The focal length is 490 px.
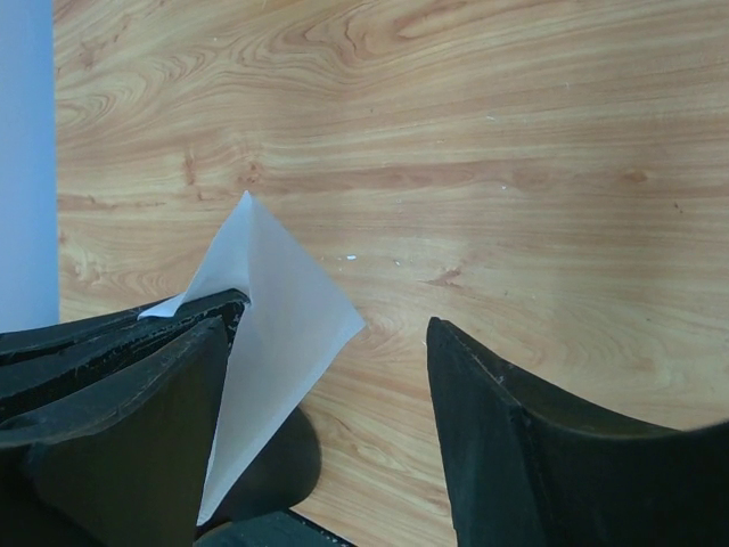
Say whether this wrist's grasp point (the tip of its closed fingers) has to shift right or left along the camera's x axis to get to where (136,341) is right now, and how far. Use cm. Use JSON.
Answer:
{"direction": "left", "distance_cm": 5.1}

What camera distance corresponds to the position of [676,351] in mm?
237

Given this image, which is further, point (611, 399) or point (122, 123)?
point (122, 123)

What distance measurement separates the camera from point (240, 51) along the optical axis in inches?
15.82

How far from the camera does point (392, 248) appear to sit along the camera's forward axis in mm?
326

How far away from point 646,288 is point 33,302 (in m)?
0.742

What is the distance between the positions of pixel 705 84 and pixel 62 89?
0.694m

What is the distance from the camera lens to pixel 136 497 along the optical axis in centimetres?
7.8

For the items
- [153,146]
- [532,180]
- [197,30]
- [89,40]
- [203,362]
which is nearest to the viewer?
[203,362]

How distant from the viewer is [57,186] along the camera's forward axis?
642 mm

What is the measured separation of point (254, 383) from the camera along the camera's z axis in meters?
0.161

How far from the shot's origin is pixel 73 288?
625 millimetres

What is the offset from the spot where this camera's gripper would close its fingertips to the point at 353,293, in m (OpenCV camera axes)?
(0.009, -0.003, 0.198)

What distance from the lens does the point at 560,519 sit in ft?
0.219

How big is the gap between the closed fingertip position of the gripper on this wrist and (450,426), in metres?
0.051

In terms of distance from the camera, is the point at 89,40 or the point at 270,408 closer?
the point at 270,408

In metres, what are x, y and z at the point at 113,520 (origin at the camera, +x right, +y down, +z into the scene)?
(-0.038, 0.037, 0.070)

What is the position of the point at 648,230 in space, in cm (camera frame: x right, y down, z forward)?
(13.4, -2.0, 24.1)

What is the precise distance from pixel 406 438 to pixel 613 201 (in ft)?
0.624

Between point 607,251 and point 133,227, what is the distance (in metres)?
0.465

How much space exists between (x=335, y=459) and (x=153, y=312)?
0.253m

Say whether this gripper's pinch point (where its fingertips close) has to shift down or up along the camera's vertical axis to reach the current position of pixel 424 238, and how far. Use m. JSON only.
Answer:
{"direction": "up", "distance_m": 0.039}

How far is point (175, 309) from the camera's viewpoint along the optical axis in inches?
5.95

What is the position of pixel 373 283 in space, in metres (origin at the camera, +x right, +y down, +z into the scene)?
(0.005, 0.007, 0.337)

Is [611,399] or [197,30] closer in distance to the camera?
[611,399]

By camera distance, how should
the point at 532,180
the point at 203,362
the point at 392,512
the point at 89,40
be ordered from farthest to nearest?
the point at 89,40
the point at 392,512
the point at 532,180
the point at 203,362

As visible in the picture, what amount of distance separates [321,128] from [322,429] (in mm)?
225
